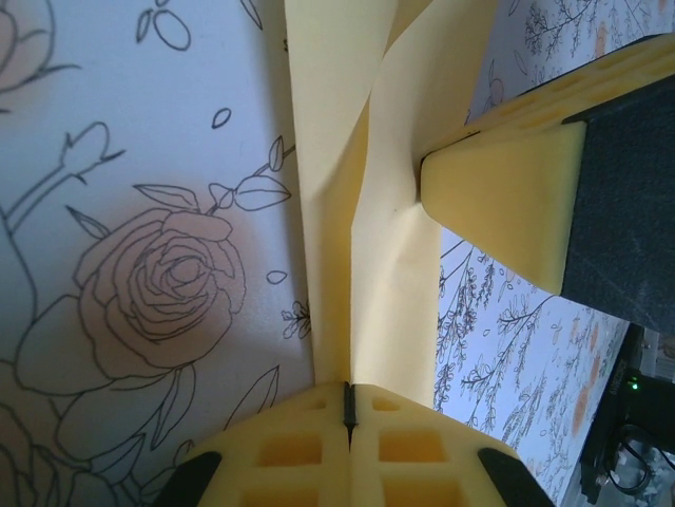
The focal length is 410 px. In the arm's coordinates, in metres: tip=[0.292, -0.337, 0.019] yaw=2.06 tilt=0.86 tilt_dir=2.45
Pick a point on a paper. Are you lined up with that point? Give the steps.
Paper: at (390, 264)
Going straight down, the gripper lands at: (335, 398)
Offset right in the picture: about 0.016 m
Offset up in the picture: about 0.030 m
Picture right, in the arm's axes = (cos(yaw), sin(yaw)) = (cos(2.06), sin(2.06)) = (-0.470, 0.883)
Picture up, in the arm's axes = (-sin(yaw), cos(yaw)) = (-0.883, -0.470)
Move = offset right * picture right + offset up * picture up = 0.016 * (-0.470, 0.883) + 0.030 * (-0.883, -0.470) = (-0.034, 0.000) m
Target = tip + move = (0.292, -0.337) + (-0.034, 0.000) = (0.258, -0.337) m
Length of the move = sqrt((-0.034)^2 + 0.000^2) = 0.034 m
Lined up (within 0.02 m)? 0.034 >= 0.02, so no
